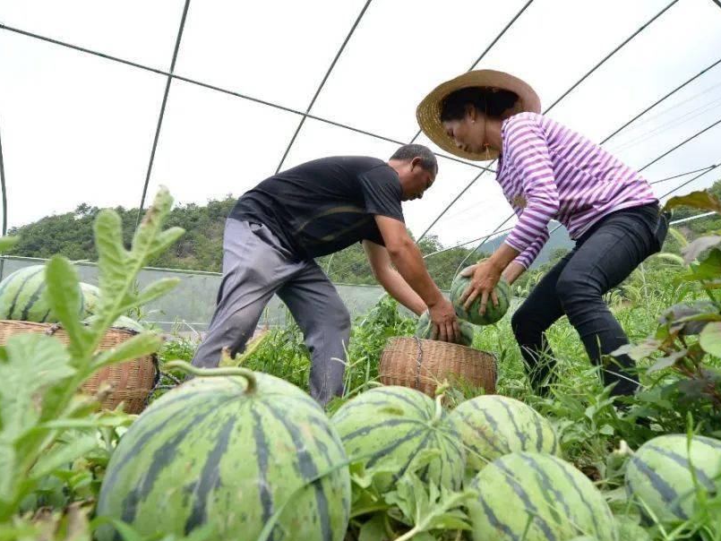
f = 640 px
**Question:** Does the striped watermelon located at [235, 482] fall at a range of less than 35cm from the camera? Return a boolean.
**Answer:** False

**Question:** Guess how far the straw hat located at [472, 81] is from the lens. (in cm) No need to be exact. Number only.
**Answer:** 226

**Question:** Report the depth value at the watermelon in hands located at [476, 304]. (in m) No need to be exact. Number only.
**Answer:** 1.99

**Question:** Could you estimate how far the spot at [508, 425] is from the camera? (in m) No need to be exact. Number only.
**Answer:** 0.93

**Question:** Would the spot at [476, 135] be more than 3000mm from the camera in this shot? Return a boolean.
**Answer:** False

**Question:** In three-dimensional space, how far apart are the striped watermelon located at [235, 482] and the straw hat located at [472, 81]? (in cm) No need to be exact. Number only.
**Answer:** 194

